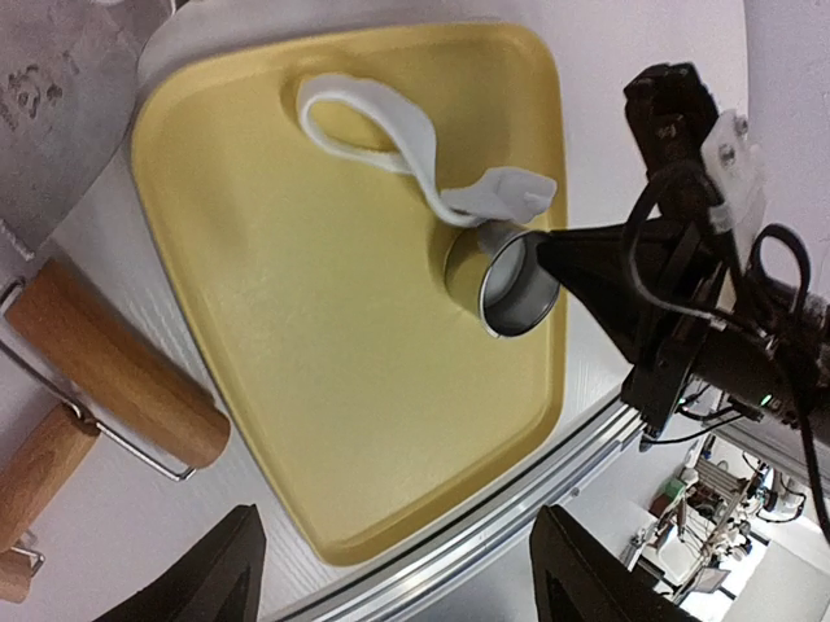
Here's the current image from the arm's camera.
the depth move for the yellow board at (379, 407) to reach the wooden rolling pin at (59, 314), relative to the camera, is closer
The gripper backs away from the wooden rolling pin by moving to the right.
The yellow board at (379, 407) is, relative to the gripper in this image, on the left.
